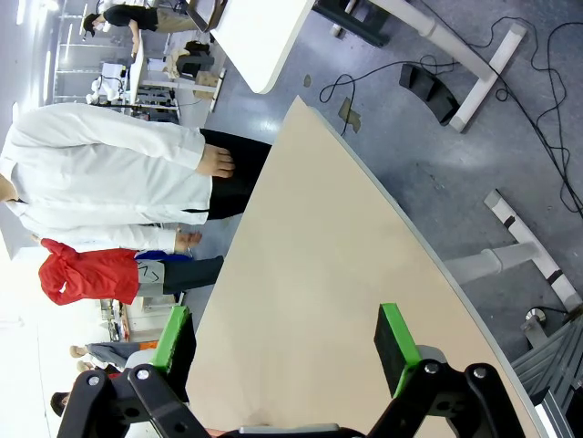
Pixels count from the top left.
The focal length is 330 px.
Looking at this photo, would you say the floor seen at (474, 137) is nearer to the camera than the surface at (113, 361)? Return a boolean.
true

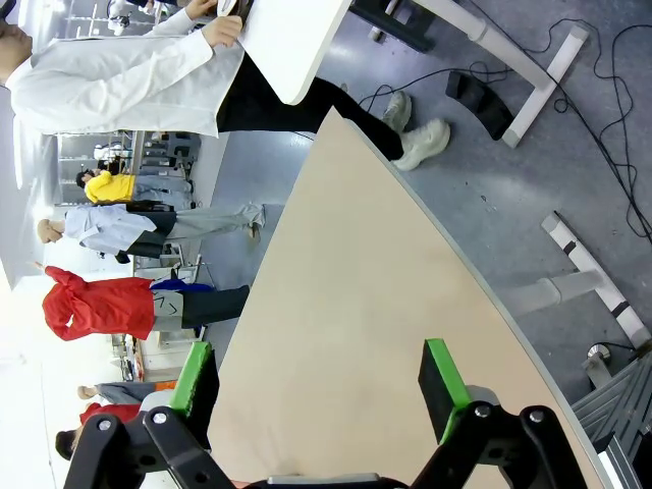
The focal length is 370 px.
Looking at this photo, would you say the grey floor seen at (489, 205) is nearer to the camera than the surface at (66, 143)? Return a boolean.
true

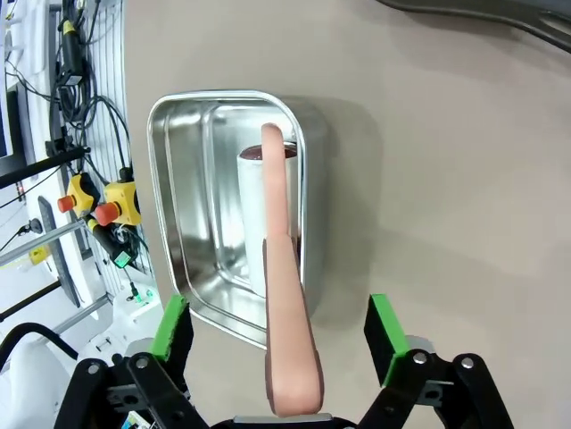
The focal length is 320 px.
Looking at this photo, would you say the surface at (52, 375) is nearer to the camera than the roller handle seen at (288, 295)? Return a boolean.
false

